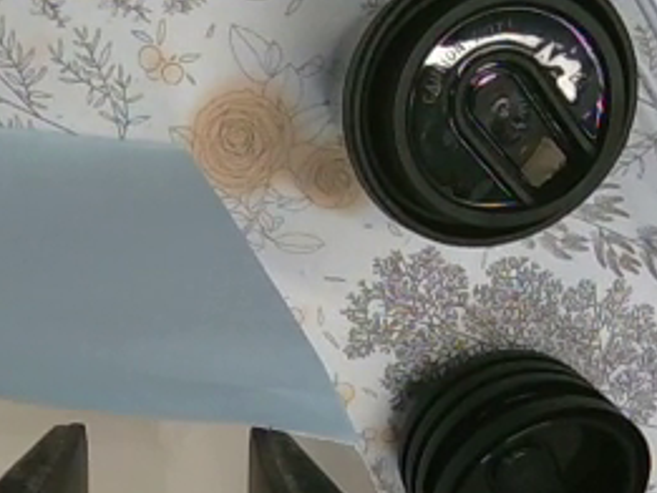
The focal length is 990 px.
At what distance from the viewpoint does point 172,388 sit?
0.543 feet

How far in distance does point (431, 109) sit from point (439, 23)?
0.024m

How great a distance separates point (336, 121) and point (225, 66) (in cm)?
5.0

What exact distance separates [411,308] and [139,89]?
0.484ft

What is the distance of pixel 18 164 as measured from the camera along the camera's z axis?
1.073ft

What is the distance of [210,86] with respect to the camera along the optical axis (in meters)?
0.392

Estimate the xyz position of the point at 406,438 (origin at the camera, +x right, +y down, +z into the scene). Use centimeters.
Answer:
(3.2, 8.1, 42.0)

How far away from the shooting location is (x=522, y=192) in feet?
1.031

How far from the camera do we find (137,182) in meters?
0.333

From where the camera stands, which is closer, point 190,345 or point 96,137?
point 190,345

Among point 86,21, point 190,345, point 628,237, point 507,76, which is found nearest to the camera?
point 190,345

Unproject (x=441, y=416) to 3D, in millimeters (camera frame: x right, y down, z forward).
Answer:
(44, 68, 404)

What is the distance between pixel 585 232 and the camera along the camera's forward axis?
442 mm

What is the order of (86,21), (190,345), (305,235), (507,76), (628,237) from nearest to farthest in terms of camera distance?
(190,345)
(507,76)
(86,21)
(305,235)
(628,237)

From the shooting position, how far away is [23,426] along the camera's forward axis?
39.7 centimetres

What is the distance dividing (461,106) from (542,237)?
149 millimetres

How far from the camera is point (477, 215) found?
1.026 feet

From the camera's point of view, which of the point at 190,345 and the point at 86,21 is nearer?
the point at 190,345

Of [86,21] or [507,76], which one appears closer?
[507,76]

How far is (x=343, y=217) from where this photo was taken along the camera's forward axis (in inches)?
16.41

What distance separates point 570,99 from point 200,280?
0.459ft

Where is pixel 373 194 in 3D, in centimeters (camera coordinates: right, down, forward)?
(1.3, -1.6, 32.0)

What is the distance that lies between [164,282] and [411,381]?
238 mm
